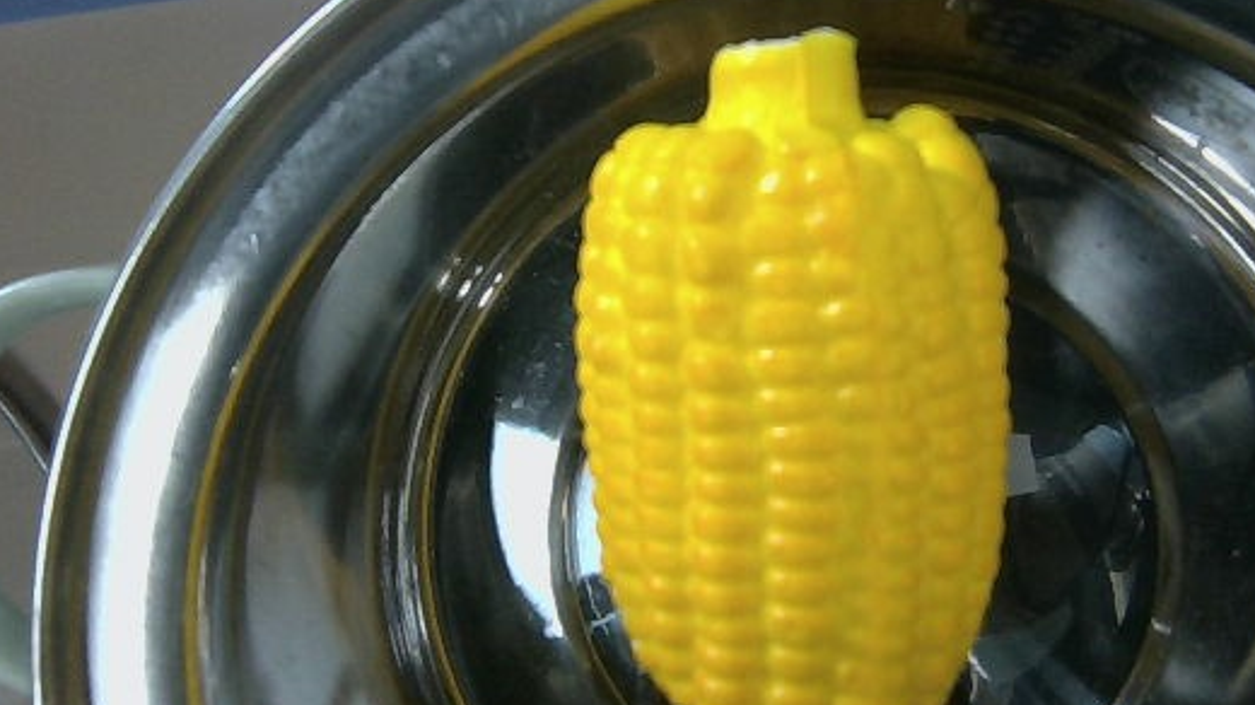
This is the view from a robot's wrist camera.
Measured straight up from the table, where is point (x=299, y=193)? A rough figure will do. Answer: Point (x=299, y=193) is 0.13 m above the table.
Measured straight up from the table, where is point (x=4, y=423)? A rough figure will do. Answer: Measured up from the table, point (x=4, y=423) is at 0.00 m.
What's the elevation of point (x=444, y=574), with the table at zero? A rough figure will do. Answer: Measured up from the table, point (x=444, y=574) is at 0.06 m.
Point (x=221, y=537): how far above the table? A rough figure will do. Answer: Relative to the table, the height of point (x=221, y=537) is 0.12 m.
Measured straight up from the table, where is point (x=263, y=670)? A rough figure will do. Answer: Point (x=263, y=670) is 0.11 m above the table.
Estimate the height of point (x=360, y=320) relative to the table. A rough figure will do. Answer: Relative to the table, the height of point (x=360, y=320) is 0.10 m.
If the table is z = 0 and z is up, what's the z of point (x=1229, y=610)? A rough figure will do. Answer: Measured up from the table, point (x=1229, y=610) is at 0.05 m.
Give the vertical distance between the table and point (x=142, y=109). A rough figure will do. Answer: Measured up from the table, point (x=142, y=109) is at 0.00 m.
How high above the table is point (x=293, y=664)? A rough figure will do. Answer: Point (x=293, y=664) is 0.10 m above the table.
